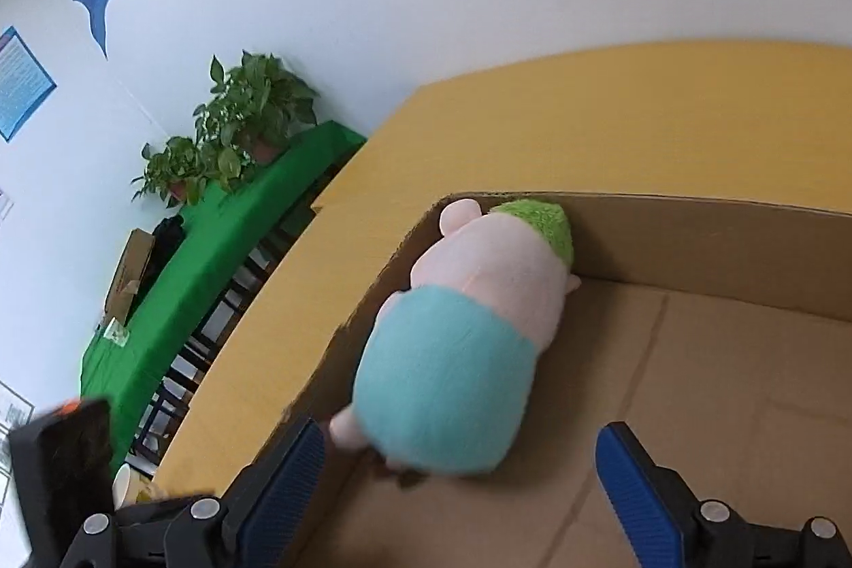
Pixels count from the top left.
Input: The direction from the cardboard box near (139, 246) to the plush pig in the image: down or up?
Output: down
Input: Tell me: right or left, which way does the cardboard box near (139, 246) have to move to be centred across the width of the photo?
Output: right
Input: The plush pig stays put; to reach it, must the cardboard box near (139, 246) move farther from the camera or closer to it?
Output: closer
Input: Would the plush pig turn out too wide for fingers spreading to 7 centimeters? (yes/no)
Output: yes
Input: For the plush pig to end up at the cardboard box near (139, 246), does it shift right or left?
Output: left
